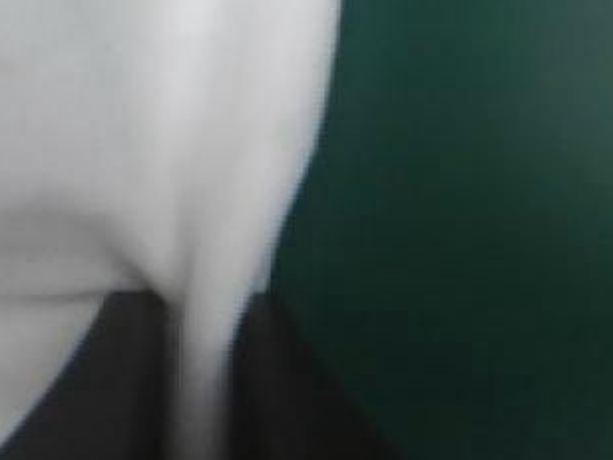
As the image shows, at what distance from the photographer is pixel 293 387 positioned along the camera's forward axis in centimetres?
9.7

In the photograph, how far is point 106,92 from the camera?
123 millimetres

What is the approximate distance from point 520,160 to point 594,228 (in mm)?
11

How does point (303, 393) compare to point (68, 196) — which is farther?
point (68, 196)

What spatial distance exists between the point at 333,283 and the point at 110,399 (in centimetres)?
3.7

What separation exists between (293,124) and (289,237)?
15mm

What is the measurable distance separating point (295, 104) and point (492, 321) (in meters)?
0.034

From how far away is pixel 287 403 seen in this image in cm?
9.5

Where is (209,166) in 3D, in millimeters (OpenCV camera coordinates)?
(-12, -8, 122)

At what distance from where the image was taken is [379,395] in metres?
0.125

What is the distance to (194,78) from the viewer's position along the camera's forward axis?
0.121 m

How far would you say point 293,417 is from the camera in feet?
0.303

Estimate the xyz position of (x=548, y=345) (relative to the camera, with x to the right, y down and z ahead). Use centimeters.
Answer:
(2.7, 1.3, 12.0)

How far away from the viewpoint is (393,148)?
11.5 centimetres

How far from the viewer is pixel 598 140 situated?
11.2 centimetres

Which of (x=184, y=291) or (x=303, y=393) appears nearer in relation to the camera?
(x=303, y=393)

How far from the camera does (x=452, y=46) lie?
111mm

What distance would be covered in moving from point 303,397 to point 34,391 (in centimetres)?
5.3

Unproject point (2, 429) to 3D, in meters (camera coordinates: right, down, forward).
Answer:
(-0.042, 0.027, 0.136)

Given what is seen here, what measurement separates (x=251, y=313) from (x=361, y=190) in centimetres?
1.9

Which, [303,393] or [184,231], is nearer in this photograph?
[303,393]
